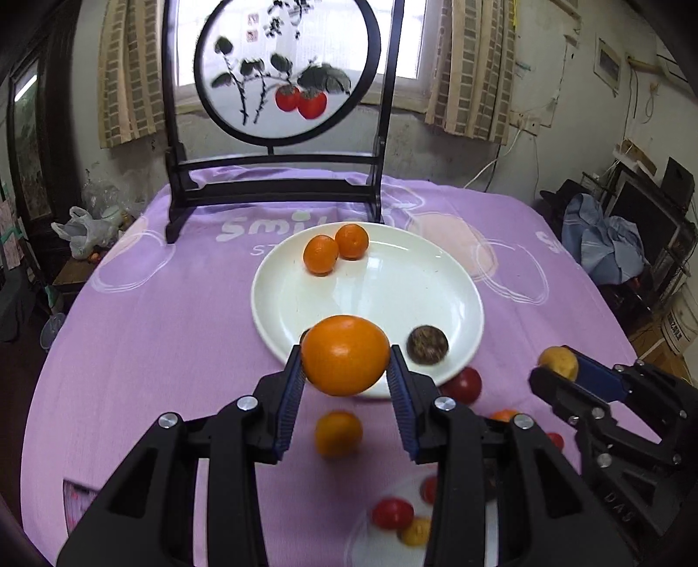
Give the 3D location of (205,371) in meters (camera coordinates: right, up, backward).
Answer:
(-0.135, -0.082, -0.226)

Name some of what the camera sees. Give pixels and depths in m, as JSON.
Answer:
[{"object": "white plate", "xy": [392, 284], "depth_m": 0.331}]

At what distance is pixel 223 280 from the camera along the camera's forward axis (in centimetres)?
31.2

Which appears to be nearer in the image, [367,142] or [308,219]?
[308,219]

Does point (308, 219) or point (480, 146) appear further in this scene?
point (480, 146)

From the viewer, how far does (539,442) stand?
5.2 cm

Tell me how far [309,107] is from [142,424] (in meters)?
0.420

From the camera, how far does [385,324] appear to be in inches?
11.24

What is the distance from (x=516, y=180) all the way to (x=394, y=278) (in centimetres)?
112.1

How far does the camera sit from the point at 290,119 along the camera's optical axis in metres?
0.323

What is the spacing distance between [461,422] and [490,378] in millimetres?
225

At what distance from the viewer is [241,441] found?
0.200ft

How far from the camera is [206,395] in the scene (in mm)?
210

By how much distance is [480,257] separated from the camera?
1.244ft

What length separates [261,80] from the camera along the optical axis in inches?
11.26

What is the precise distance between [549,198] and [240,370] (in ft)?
4.498

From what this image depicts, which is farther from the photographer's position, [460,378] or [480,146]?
[480,146]

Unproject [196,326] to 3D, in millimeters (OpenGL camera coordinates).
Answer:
(-163, -43, -261)
